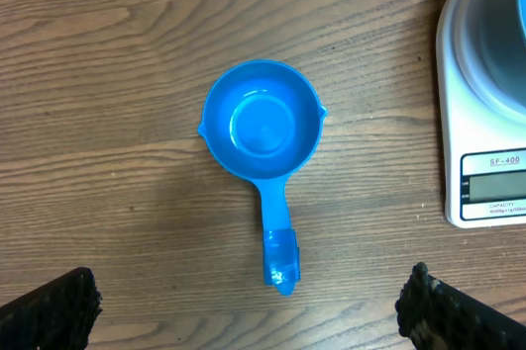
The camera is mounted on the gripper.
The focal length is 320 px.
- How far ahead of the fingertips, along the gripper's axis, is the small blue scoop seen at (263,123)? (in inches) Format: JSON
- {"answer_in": 7.6}
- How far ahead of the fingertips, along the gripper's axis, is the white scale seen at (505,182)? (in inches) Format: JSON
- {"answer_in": 6.1}
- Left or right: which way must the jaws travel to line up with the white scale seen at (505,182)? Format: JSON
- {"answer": "right"}
